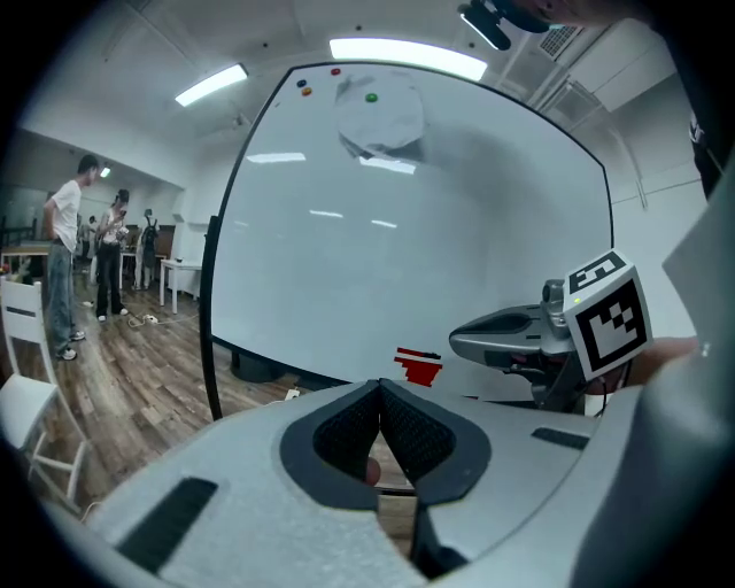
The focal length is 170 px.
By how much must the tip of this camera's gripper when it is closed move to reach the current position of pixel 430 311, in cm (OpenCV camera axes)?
(10.3, -1.6, 22.0)

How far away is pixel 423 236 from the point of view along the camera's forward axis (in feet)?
1.04

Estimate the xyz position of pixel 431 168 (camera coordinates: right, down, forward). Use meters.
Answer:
(0.119, -0.258, 0.304)

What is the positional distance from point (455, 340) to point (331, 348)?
0.833 ft

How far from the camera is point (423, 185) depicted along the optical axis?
0.31 meters

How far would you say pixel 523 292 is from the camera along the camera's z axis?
31.5 centimetres

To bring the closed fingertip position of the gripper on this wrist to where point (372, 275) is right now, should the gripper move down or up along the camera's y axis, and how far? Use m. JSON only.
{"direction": "up", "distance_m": 0.087}

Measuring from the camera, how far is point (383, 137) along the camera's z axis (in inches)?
11.46

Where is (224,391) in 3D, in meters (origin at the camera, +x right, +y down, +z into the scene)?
(-1.195, 0.791, 1.028)

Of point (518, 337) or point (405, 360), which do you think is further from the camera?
point (405, 360)

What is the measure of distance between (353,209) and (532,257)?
407 millimetres

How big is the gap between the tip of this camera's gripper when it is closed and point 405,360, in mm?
254

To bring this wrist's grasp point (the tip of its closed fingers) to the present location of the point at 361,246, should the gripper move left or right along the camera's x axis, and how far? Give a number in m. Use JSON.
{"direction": "left", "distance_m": 0.031}

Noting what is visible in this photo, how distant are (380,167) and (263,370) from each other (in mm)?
1801

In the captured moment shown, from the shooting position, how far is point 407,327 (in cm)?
33.5

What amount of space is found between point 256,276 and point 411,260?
13.12 inches

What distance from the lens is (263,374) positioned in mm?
1338

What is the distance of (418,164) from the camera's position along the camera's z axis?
304 mm

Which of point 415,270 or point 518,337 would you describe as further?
point 415,270

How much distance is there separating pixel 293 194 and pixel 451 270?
1.194 feet

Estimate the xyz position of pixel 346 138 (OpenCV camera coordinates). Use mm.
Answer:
(-59, -334, 299)

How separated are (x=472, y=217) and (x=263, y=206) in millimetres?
449

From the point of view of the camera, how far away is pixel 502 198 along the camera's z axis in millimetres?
299

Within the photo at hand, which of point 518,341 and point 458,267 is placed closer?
point 518,341

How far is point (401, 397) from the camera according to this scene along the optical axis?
8.2 centimetres
